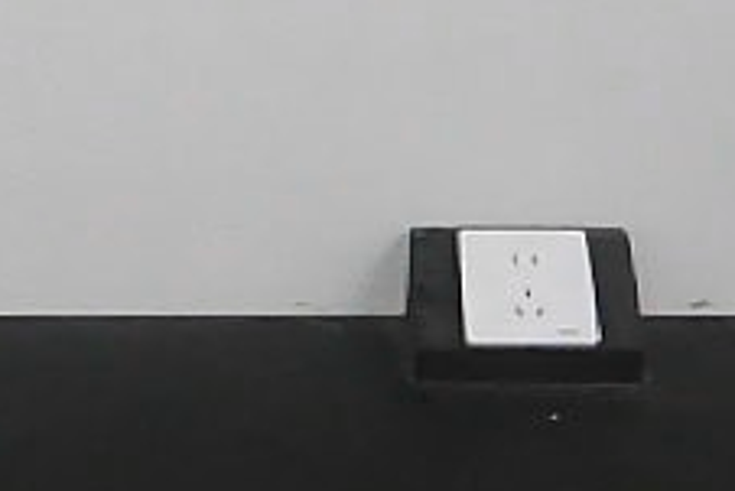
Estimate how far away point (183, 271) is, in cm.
109.3
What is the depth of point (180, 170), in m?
1.06
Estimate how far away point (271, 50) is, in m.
1.03
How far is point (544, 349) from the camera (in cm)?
101.3
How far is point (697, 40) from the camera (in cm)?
102.3
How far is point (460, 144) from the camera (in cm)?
105.6
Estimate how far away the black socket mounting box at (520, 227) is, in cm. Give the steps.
Real size ≈ 15.0 cm
Edges: (408, 229), (632, 225)
Apparent size = √((632 - 408)² + (229 - 225)²) = 224 px
Focal length ≈ 1600 px
Distance from the camera = focal length · real size / apparent size = 1600 · 15.0 / 224 = 107.1 cm
